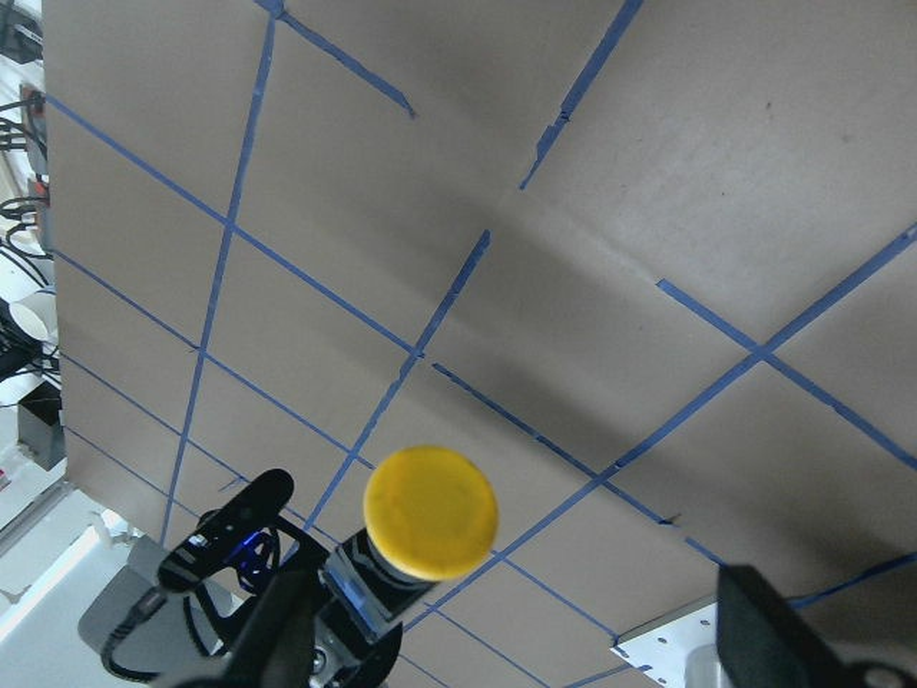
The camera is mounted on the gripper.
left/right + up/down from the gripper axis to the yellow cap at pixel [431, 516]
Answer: left by 24 millimeters, down by 21 millimeters
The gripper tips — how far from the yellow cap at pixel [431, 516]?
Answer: 112 millimeters
